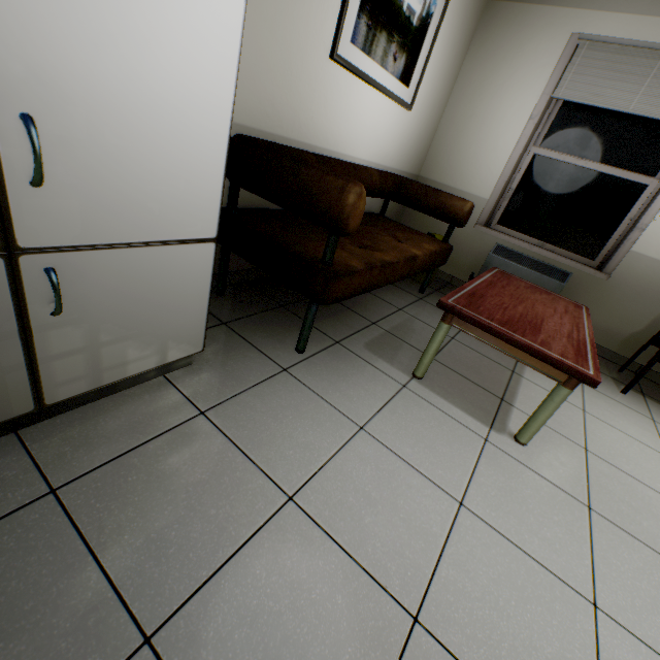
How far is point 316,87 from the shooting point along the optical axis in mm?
2102

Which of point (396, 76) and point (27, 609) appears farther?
point (396, 76)

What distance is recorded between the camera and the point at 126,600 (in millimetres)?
812

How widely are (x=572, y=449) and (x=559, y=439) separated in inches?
2.9

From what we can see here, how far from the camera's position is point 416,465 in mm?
1447

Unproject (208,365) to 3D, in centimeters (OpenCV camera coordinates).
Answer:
(-59, 17, 160)

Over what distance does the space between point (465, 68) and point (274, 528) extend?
439 centimetres

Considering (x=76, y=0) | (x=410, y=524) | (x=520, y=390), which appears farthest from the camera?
(x=520, y=390)

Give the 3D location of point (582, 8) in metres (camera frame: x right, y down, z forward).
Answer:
(2.17, -2.76, 2.84)

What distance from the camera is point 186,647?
775 mm

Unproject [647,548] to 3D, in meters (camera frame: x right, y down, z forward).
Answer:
(1.37, 0.95, 1.43)

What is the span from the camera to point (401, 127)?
3121 millimetres

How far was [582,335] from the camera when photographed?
1.97m

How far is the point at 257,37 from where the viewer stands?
1.66m

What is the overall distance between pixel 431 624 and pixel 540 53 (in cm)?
435

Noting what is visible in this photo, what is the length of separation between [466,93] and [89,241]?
157 inches

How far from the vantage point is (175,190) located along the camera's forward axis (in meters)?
1.04

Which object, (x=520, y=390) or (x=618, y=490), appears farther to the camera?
(x=520, y=390)

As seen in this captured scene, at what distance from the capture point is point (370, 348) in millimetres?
2193

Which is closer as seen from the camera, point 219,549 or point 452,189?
point 219,549

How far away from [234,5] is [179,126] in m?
0.35

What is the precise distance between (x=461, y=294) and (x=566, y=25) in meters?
2.96

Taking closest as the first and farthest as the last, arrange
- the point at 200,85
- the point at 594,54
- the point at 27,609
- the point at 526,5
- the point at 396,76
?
1. the point at 27,609
2. the point at 200,85
3. the point at 396,76
4. the point at 594,54
5. the point at 526,5
